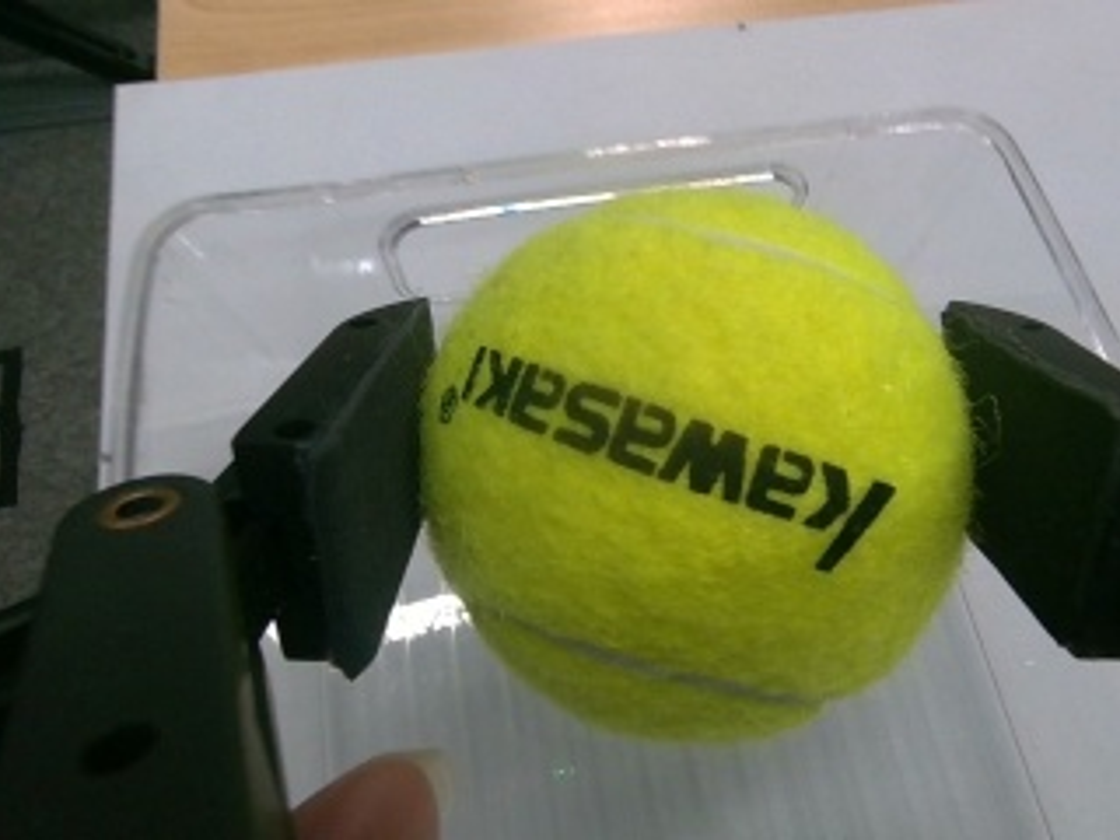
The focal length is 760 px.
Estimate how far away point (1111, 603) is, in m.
0.082
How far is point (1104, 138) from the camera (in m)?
0.251
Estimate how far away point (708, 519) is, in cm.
8.0
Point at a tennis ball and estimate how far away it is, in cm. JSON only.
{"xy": [694, 439], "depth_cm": 8.0}
